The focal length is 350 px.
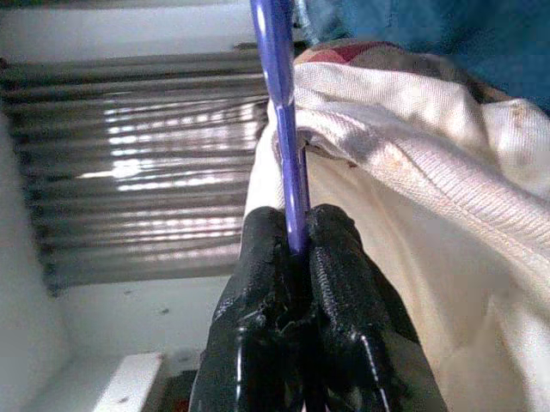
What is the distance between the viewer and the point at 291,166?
80 mm

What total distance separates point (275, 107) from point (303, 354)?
0.164 ft

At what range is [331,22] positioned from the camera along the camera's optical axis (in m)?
0.33

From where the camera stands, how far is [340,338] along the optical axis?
2.29 inches

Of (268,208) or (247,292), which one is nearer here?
(247,292)

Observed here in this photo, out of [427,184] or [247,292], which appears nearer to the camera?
[247,292]

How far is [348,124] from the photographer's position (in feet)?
0.33

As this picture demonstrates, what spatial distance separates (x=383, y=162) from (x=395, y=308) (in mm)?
46

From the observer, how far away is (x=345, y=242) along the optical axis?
7.6cm

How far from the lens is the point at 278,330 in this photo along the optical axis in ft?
0.20

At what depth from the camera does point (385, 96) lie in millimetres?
163

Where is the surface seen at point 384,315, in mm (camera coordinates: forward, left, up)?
(61, -19, -20)

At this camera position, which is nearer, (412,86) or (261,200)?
(261,200)

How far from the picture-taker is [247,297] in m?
0.06

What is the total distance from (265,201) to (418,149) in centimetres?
4.5

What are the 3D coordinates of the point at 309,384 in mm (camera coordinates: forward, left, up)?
(61, -6, -32)
